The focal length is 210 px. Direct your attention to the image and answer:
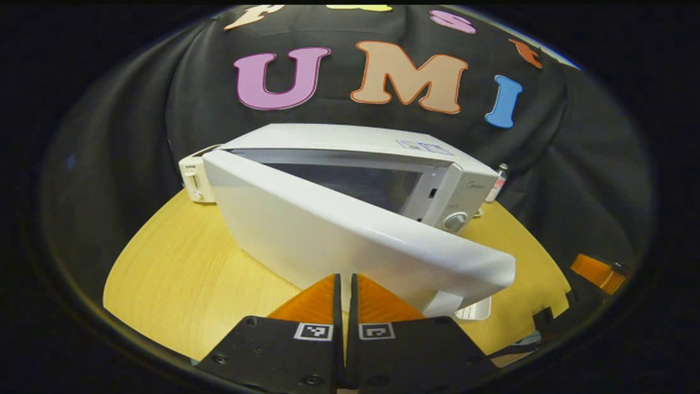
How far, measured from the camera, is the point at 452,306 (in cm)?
11.9

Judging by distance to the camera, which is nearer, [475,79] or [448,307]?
[448,307]

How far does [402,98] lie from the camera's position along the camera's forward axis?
0.52 metres

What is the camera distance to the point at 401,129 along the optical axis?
1.918 ft

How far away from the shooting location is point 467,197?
0.882 ft

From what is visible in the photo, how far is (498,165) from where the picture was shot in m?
0.63

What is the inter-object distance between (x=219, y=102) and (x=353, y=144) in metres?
0.58

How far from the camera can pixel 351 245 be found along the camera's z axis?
14.3 centimetres

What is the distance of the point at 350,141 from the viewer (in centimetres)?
27.9

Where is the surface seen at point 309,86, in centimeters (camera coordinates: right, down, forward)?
(-11.6, -36.6, 50.3)

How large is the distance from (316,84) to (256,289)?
58.8cm

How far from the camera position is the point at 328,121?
57.1cm

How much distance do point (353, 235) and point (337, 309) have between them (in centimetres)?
5.8

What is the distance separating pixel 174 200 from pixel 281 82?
52.5 centimetres

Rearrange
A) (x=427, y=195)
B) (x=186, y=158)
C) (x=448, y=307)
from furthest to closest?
(x=186, y=158), (x=427, y=195), (x=448, y=307)

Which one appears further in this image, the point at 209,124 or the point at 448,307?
the point at 209,124

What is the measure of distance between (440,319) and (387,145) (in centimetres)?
25.6

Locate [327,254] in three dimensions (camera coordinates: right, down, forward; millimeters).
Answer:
(-19, 56, 168)

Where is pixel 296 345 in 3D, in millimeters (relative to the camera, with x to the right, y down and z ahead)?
(-21, 65, 57)

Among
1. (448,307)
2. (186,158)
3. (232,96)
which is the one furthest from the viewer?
(232,96)

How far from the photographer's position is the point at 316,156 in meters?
0.24

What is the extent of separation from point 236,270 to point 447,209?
0.38 meters

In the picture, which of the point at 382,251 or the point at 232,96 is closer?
the point at 382,251
